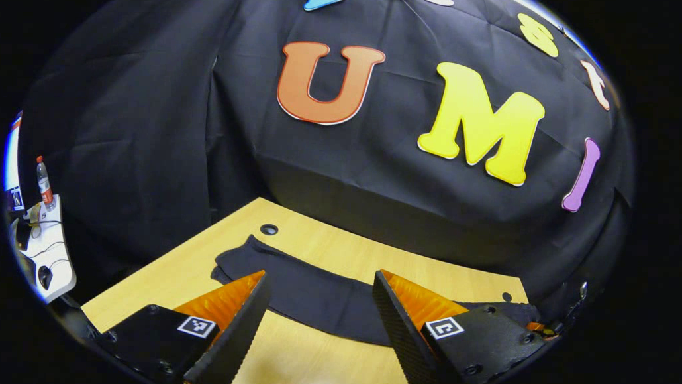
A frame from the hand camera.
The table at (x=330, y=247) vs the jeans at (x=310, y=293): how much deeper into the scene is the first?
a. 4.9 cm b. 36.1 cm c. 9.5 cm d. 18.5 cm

d

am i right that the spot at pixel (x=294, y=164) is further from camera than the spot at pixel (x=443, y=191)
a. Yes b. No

a

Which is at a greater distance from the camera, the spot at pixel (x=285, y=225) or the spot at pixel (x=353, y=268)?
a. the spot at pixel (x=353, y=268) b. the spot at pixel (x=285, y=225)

b

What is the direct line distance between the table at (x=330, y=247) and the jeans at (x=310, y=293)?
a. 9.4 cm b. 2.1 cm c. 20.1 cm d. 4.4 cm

c

